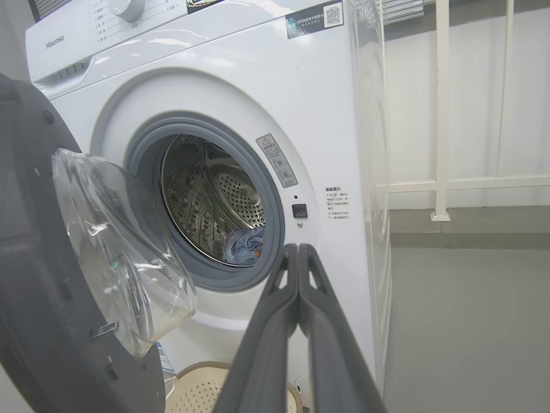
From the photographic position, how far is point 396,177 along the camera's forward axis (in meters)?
1.296

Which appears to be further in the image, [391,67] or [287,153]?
[391,67]

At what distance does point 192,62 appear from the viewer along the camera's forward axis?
392 mm

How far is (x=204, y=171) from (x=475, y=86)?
108.1cm

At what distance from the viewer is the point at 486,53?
1.039 m

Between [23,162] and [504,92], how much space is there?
4.550 feet

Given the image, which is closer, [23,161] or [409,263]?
[23,161]

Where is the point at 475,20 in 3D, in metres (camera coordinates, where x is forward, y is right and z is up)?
(1.029, 0.740, 0.688)

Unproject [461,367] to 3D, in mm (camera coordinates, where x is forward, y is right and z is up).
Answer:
(585, 425, -367)

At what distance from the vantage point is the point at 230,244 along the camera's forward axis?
0.662m

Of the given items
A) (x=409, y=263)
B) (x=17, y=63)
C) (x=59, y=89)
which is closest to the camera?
(x=59, y=89)

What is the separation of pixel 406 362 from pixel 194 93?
717 millimetres

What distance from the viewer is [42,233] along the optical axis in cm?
20.5

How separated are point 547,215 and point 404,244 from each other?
1.839 feet

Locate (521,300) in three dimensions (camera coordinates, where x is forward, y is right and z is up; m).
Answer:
(0.738, 0.706, -0.267)

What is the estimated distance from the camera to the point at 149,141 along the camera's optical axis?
494mm

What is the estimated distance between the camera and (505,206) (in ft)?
3.870

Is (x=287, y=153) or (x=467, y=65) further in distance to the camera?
(x=467, y=65)

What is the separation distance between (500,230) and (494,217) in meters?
0.142

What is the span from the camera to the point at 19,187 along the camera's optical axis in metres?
0.209

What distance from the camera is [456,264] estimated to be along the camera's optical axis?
0.965 metres

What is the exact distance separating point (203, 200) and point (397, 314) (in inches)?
26.58

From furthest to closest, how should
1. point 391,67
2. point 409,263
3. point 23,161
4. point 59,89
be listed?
point 391,67
point 409,263
point 59,89
point 23,161
